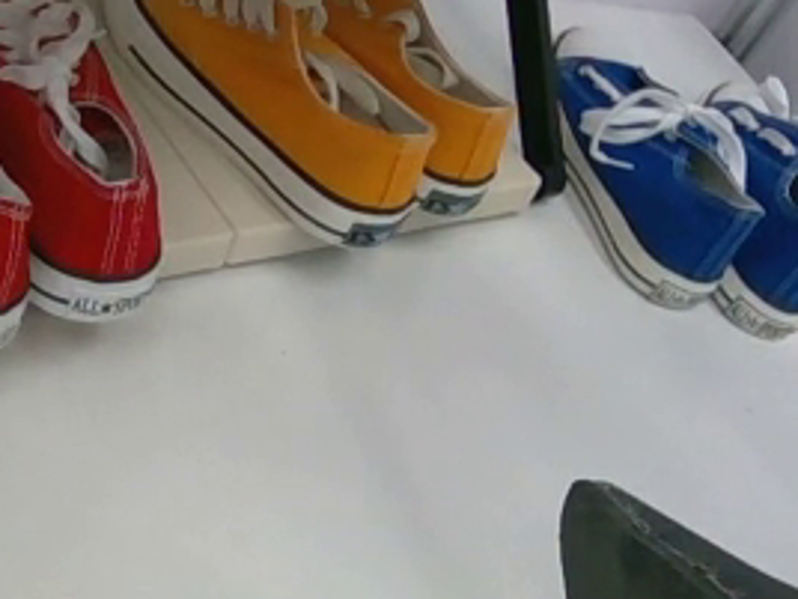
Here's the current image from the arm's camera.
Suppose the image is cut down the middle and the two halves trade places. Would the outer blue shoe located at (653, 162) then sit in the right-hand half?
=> No.
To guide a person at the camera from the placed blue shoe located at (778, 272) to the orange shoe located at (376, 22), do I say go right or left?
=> Left.
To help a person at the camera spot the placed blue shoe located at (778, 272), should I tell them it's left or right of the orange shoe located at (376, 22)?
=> Right.
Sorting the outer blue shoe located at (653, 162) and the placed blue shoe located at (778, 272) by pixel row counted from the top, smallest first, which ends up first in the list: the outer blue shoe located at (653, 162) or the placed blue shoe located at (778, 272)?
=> The outer blue shoe.
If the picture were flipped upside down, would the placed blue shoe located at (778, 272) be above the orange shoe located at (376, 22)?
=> Yes.
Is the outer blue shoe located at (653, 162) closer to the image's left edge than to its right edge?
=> No.
